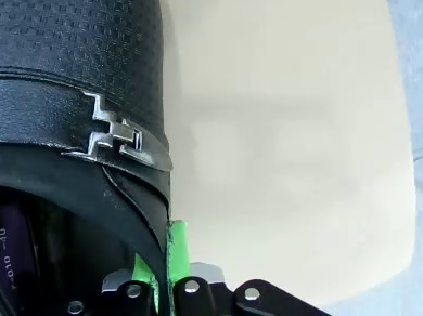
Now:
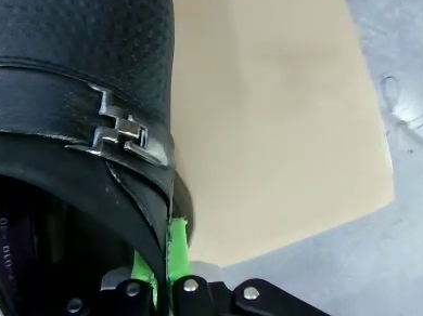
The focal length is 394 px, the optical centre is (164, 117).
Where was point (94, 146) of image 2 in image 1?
moved
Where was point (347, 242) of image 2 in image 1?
hidden
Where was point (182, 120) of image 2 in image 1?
hidden
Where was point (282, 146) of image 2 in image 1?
[228, 161]
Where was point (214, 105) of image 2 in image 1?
hidden
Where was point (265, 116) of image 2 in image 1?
[197, 97]
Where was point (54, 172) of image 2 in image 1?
on the gripper
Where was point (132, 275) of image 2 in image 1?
on the gripper
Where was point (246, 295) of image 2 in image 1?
on the gripper
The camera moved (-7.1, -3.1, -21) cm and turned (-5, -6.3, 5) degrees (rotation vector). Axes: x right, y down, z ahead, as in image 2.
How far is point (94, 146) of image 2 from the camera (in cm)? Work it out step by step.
Match in image 1: it moved, so can't triangulate
Estimated depth ≈ 10.2 cm
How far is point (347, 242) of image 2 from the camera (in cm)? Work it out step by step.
Match in image 1: hidden, so can't triangulate
Estimated depth ≈ 145.4 cm
